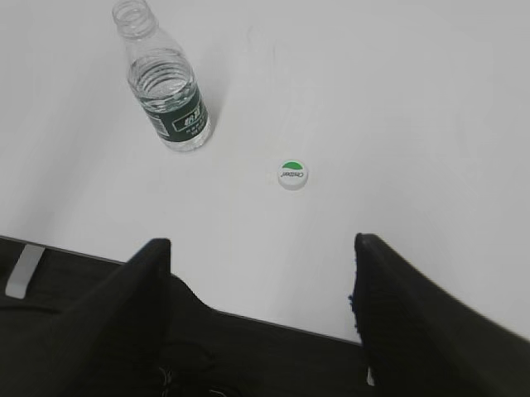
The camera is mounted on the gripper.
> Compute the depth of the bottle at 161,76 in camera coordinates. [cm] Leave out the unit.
35.6
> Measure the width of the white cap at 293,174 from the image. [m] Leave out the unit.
0.030
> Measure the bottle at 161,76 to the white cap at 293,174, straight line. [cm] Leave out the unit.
16.0
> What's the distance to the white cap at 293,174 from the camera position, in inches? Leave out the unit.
16.6
